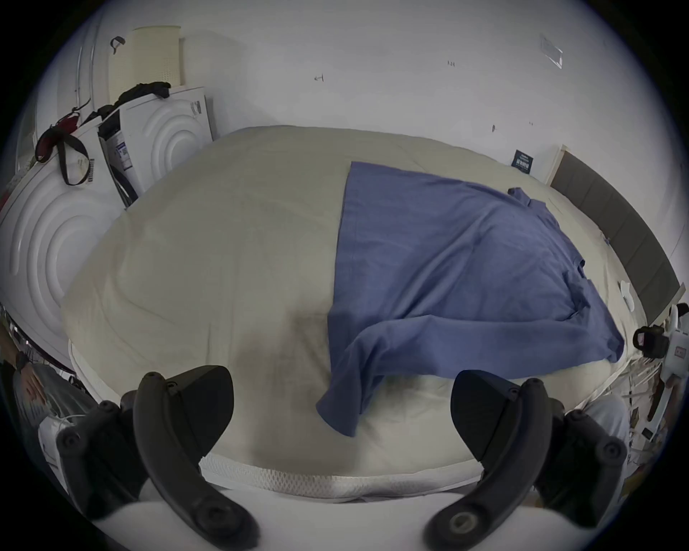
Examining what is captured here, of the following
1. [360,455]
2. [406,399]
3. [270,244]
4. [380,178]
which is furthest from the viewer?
[380,178]

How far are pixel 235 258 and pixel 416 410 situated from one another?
0.255 m

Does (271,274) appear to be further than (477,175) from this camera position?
No

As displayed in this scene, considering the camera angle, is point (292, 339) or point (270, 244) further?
point (270, 244)

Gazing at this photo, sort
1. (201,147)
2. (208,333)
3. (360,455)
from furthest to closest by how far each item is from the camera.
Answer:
1. (201,147)
2. (208,333)
3. (360,455)

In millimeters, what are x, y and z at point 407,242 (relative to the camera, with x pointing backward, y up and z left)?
(-259, 45, -82)

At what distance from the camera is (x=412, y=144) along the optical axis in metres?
0.657

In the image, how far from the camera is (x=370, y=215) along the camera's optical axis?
294 millimetres

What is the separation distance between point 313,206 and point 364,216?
81 mm

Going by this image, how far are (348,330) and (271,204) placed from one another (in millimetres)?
243

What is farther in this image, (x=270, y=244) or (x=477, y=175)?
(x=477, y=175)

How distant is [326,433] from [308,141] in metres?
0.717

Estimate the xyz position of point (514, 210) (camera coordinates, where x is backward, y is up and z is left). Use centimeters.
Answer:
(-36.7, 16.2, -41.5)

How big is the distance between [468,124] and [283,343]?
129.5cm

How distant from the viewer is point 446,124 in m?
0.794

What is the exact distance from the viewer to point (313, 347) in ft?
0.561

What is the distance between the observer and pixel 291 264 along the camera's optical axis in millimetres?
228

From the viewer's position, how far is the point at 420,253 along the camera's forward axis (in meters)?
0.248

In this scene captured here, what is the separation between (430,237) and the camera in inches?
10.62

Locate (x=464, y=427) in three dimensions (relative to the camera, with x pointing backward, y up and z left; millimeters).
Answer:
(-61, -65, -51)

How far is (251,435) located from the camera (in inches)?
4.62

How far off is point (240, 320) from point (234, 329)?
0.010 meters

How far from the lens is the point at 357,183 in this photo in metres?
0.356
